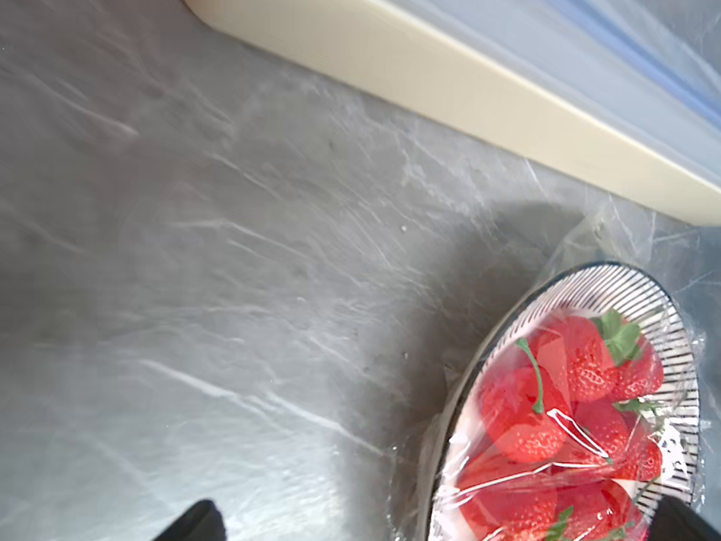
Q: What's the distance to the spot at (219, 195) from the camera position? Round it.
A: 6 inches.
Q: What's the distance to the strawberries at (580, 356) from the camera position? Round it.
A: 7 inches.
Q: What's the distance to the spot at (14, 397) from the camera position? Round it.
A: 6 inches.
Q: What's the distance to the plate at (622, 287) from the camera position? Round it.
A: 8 inches.
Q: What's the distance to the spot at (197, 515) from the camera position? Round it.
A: 4 inches.
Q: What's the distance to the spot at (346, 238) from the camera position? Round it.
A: 7 inches.
